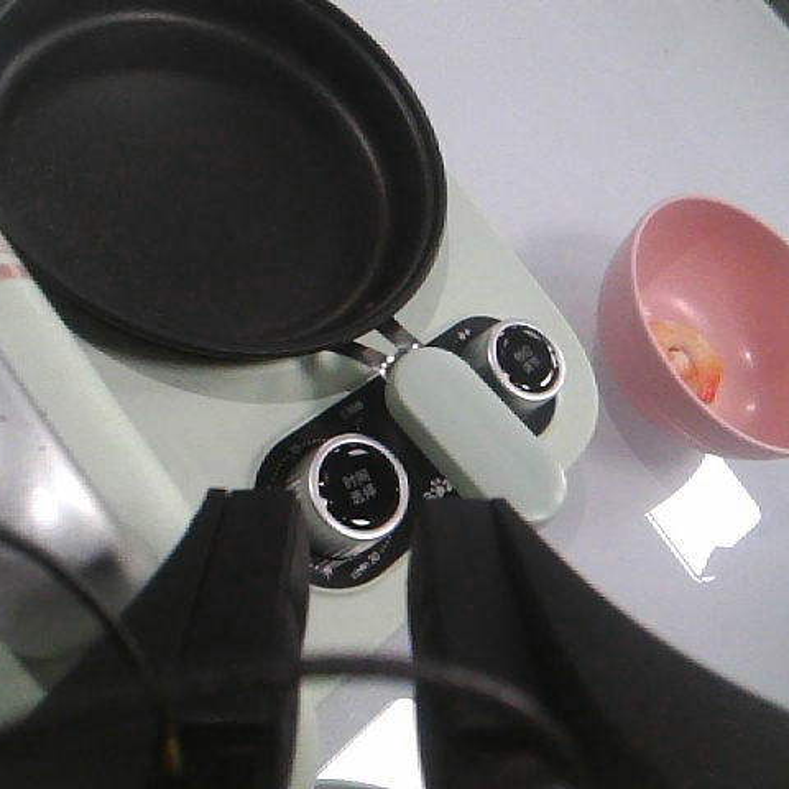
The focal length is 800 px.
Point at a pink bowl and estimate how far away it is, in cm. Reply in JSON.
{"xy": [702, 267], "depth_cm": 42.0}
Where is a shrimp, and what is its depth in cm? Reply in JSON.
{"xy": [694, 360], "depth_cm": 40.9}
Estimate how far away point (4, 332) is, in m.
0.154
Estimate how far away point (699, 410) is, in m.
0.334
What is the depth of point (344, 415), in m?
0.261
